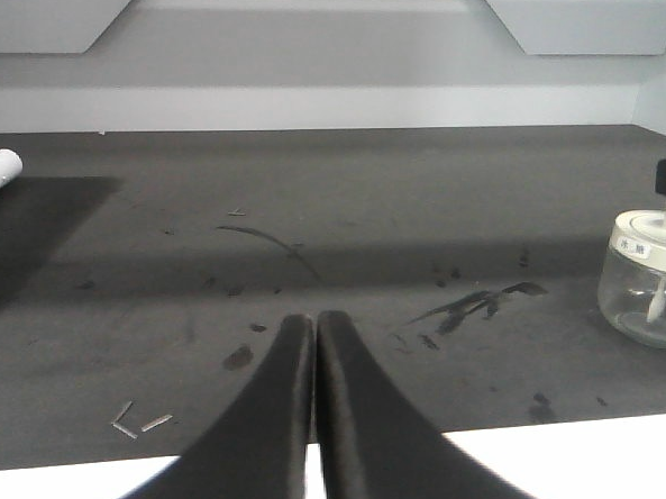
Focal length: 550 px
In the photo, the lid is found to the right of the gripper.
